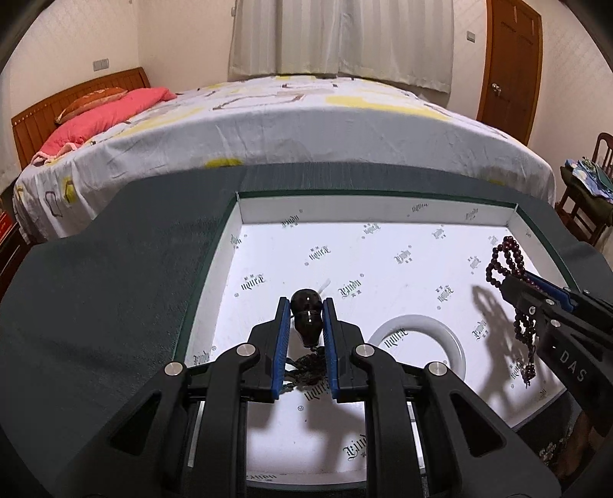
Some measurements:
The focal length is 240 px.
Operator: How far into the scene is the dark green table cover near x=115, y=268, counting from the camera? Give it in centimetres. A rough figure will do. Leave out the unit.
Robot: 18
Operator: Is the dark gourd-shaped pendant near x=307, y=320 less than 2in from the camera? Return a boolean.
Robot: false
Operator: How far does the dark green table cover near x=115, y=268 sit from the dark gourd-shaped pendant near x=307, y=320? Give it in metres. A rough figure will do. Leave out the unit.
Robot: 0.20
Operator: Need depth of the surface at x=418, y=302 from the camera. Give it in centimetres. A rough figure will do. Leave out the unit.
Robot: 16
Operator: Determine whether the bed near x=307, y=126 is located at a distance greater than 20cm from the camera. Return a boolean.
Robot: true
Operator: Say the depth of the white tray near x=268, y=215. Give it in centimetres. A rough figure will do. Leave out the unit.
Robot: 22
